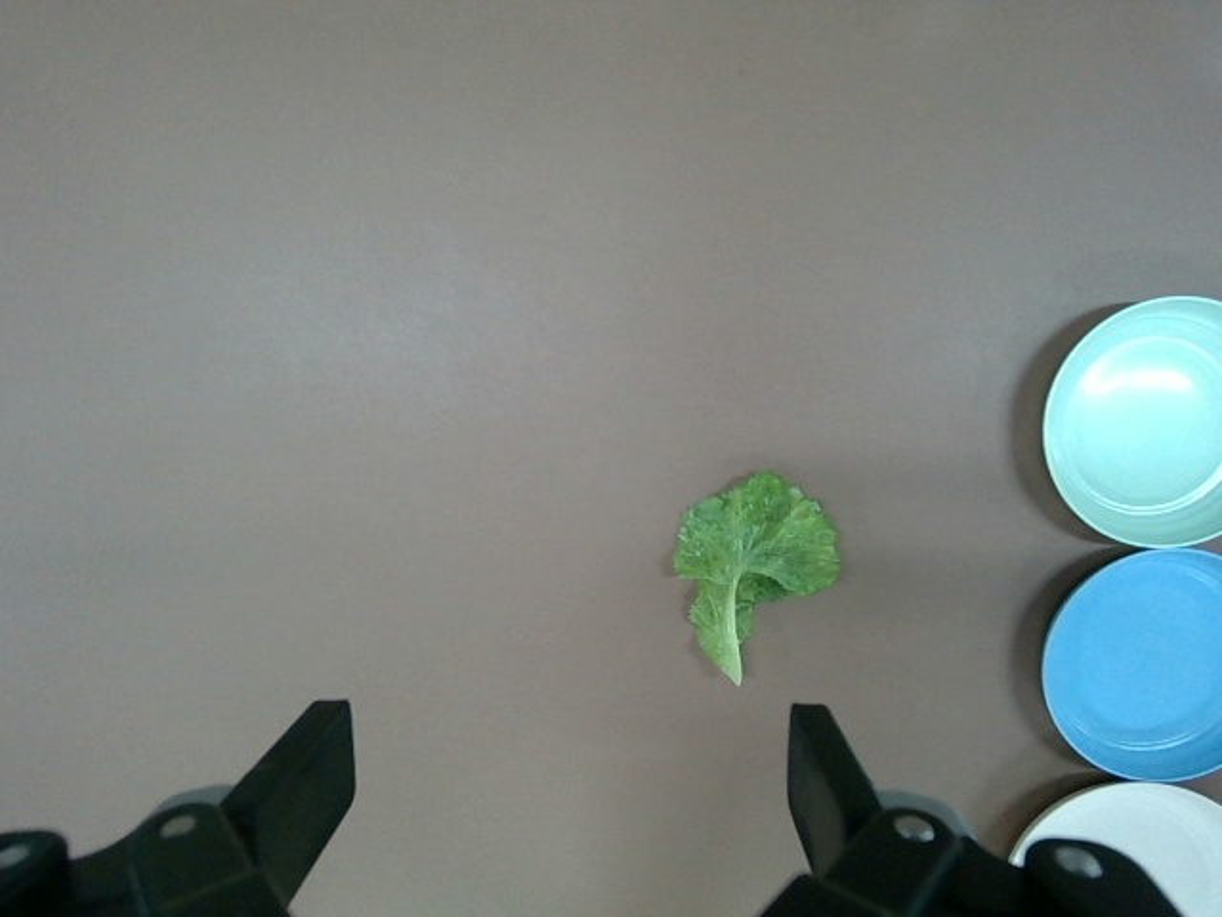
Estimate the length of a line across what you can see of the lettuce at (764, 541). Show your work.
Real size ≈ 14.4 cm
Edge pixels: (690, 622), (806, 496)
Apparent size = √((806 - 690)² + (622 - 496)²) = 171 px
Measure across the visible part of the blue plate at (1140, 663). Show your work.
Real size ≈ 19.0 cm
Edge pixels: (1131, 554), (1131, 778)
Apparent size = 778 - 554 = 224 px
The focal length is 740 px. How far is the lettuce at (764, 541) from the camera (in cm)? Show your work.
Distance = focal length · real size / apparent size = 740 · 14.4 / 171 = 62.3 cm
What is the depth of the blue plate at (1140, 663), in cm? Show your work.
Distance = focal length · real size / apparent size = 740 · 19.0 / 224 = 62.8 cm
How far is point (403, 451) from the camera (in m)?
0.623
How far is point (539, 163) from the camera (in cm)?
59.4
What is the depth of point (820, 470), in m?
0.616
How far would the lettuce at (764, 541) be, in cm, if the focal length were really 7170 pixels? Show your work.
Distance = focal length · real size / apparent size = 7170 · 14.4 / 171 = 603.8 cm
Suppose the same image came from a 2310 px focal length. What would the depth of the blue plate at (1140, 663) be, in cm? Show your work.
Distance = focal length · real size / apparent size = 2310 · 19.0 / 224 = 195.9 cm
